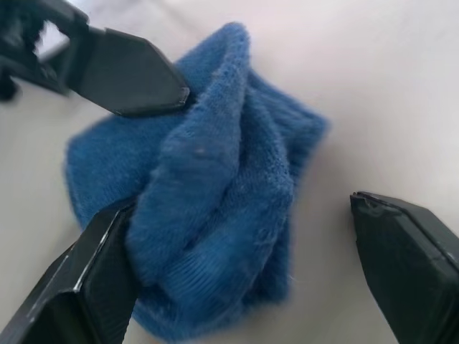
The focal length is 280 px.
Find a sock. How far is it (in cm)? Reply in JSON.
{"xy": [214, 208], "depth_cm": 8.0}
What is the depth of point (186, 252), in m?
0.076
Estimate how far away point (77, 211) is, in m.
0.099
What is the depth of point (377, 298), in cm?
7.7
